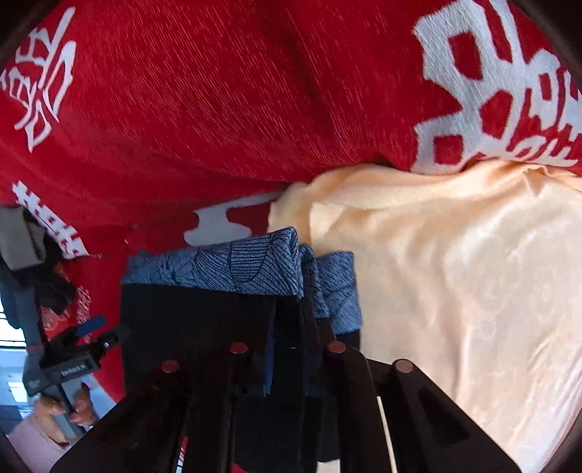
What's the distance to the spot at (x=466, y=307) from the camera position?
The camera is 15.1 cm from the spot at (x=466, y=307).
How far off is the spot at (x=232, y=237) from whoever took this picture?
Around 27.6 cm.
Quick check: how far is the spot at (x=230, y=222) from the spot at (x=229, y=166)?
I'd say 11.2 cm.
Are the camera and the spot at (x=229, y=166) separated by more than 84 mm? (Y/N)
Y
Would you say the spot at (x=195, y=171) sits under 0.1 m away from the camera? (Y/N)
N
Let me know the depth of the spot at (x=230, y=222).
Roughly 27.8 cm from the viewpoint.
